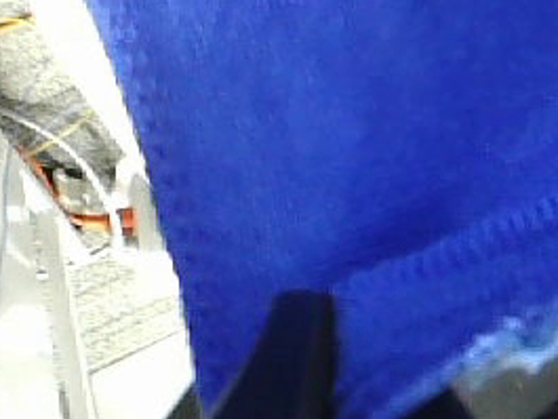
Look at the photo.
The surface at (116, 354) sits 1.8 meters from the camera.
Looking at the surface at (5, 133) and the surface at (279, 316), what sits nearer the lens is the surface at (279, 316).
The direct distance between the surface at (287, 403) and the surface at (5, 133) works out to 1.2 meters.
From the camera's viewpoint, the closer of the surface at (47, 192) and the surface at (287, 403) is the surface at (287, 403).
